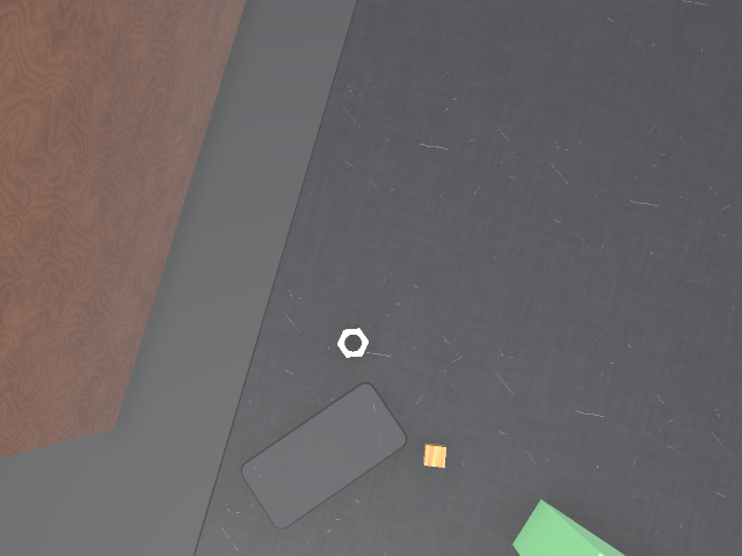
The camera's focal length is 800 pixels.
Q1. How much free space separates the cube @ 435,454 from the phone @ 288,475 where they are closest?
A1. about 1.7 cm

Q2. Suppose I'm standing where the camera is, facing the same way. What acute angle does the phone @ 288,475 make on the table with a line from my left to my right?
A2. about 34 degrees

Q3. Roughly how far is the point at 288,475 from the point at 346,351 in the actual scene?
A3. about 12.6 cm

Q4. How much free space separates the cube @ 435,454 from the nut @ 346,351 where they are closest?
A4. about 10.1 cm

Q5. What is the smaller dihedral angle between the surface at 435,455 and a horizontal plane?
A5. about 0 degrees

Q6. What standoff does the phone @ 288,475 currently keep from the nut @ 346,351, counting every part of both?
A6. about 2.5 cm

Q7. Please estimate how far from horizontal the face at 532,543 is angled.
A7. about 90 degrees

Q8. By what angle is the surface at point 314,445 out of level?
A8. about 0 degrees

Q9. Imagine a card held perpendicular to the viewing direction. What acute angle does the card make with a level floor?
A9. about 6 degrees

